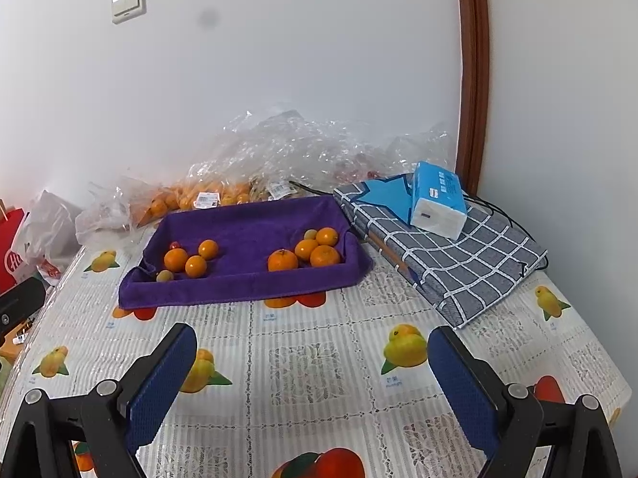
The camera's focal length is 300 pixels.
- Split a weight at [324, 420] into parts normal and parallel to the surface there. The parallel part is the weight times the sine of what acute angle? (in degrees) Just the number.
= 0
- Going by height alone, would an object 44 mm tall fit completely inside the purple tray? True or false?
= False.
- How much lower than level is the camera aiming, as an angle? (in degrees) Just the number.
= 35
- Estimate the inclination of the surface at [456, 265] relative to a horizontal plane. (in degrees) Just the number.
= 10
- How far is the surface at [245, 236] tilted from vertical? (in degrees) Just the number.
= 89
